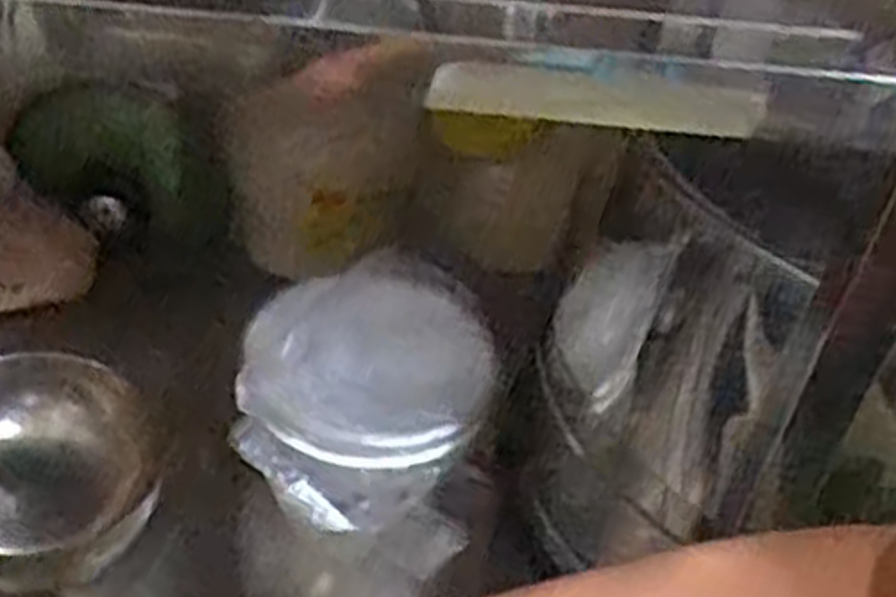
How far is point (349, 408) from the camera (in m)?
0.67
